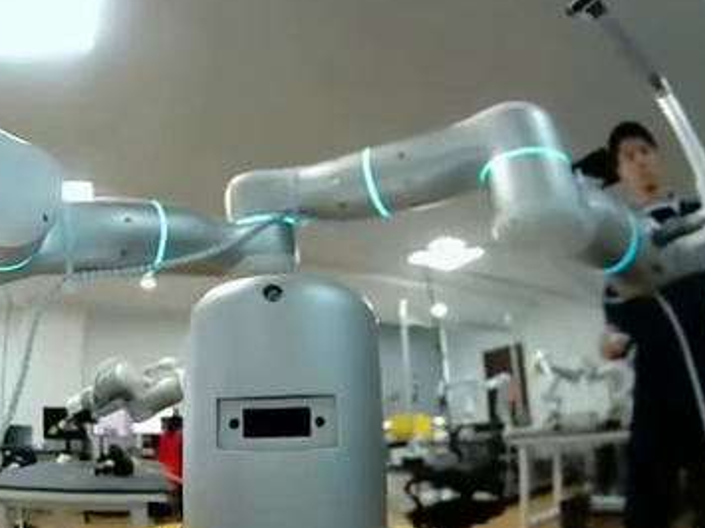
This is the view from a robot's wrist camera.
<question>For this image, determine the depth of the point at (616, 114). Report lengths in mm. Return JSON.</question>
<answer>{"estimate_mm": 2364}</answer>
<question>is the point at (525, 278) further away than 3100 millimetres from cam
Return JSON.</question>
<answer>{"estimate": true}</answer>
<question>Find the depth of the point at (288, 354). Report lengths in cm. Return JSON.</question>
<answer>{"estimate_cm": 8.3}</answer>
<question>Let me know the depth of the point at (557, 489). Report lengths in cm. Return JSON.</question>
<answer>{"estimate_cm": 276.8}</answer>
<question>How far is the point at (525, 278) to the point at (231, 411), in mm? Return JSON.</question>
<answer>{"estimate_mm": 5196}</answer>
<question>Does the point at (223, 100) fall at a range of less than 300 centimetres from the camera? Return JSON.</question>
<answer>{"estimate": true}</answer>
